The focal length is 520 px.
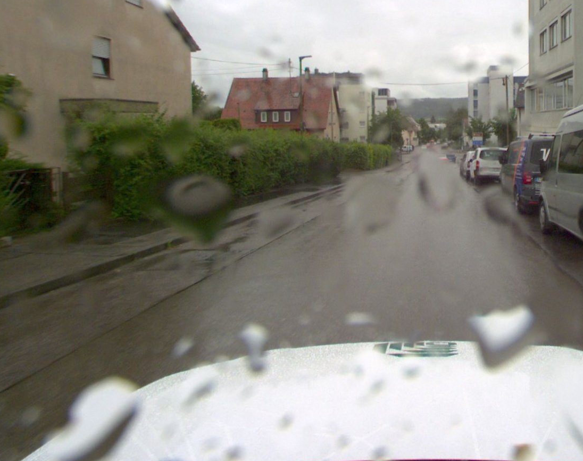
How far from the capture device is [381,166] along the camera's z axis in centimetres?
5566

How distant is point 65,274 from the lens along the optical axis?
7270 mm

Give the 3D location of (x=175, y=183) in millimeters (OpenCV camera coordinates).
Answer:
(-2589, -1165, 13208)

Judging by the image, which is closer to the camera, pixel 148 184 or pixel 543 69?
pixel 148 184

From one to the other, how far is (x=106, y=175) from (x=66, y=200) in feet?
4.50

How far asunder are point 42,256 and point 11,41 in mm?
8323

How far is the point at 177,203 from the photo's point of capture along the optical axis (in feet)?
45.1

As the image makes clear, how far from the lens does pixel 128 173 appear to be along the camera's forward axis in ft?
38.9

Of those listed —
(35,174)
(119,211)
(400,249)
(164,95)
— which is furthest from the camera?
(164,95)

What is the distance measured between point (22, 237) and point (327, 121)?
135ft

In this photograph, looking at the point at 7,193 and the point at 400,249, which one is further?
the point at 7,193

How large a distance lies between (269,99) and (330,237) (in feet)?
145

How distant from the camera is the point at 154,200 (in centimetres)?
1245

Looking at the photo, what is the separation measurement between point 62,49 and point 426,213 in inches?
444

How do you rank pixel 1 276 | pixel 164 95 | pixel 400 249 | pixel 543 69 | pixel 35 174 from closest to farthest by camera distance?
pixel 1 276, pixel 400 249, pixel 35 174, pixel 164 95, pixel 543 69

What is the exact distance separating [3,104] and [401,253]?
610 centimetres

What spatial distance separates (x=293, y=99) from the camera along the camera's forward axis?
50.9 m

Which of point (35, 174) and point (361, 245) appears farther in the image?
point (35, 174)

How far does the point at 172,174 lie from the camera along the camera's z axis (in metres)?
13.2

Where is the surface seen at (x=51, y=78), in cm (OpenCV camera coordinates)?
(-637, -423, 1554)

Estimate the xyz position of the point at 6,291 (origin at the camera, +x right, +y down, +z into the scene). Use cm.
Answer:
(-291, 57, 652)

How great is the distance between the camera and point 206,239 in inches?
408

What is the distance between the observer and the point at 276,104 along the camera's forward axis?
1995 inches
